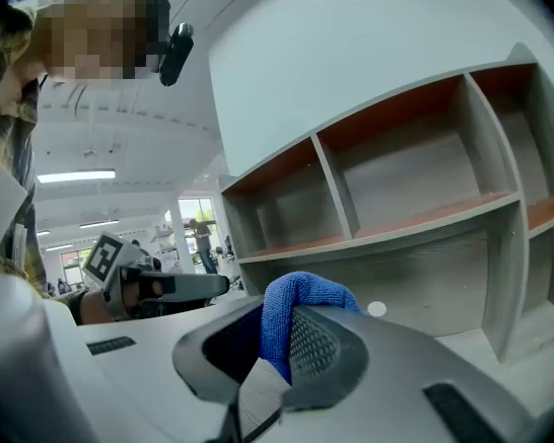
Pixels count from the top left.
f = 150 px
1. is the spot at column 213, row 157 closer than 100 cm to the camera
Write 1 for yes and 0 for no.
0
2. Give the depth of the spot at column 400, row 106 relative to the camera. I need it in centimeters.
About 19.3 cm.
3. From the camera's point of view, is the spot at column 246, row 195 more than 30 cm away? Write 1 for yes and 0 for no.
1
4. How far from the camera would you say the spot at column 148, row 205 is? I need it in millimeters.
About 3382 mm.
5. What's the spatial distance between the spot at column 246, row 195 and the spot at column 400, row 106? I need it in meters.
About 0.469 m.
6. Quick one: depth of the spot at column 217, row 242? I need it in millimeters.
About 3887 mm.
